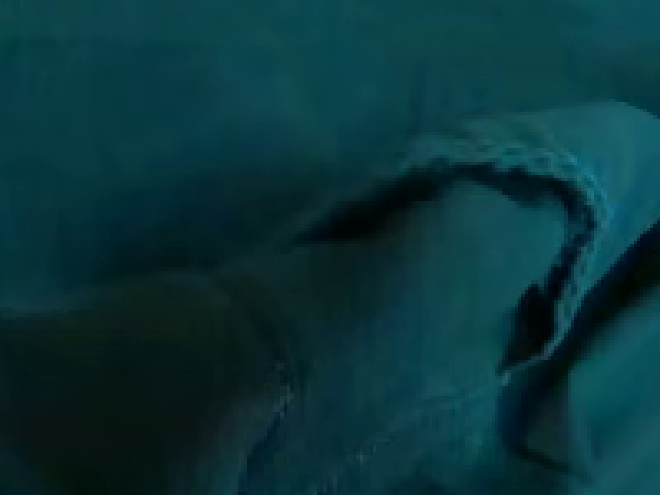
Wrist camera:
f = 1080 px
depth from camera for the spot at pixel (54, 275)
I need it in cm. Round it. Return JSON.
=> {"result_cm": 27}
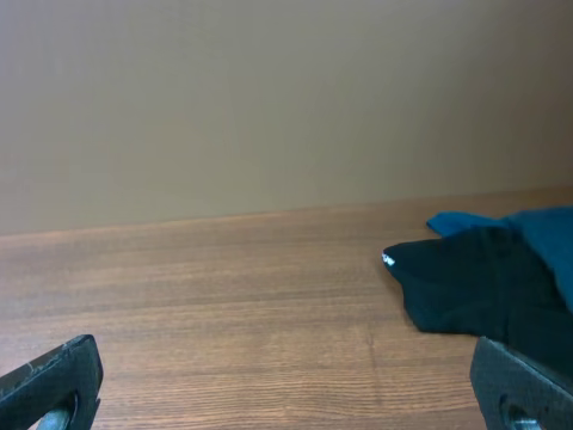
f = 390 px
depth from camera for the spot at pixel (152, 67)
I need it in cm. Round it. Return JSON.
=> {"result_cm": 53}
